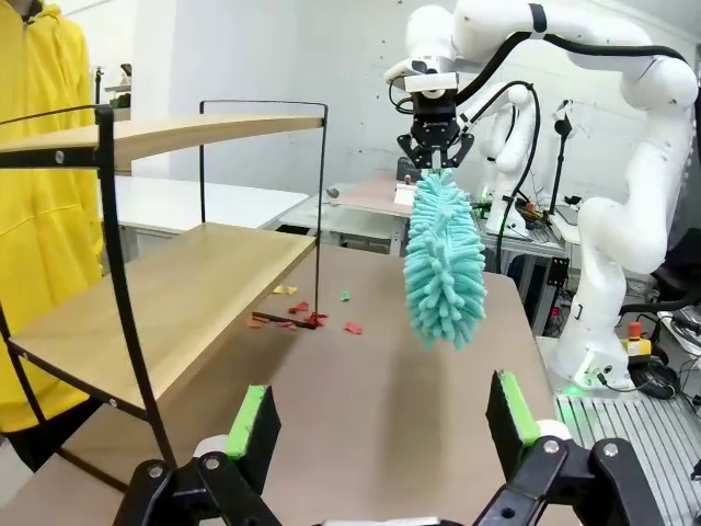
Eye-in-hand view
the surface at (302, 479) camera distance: 0.38 metres.
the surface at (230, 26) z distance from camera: 2.02 metres.
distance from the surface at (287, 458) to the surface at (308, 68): 3.46 metres.
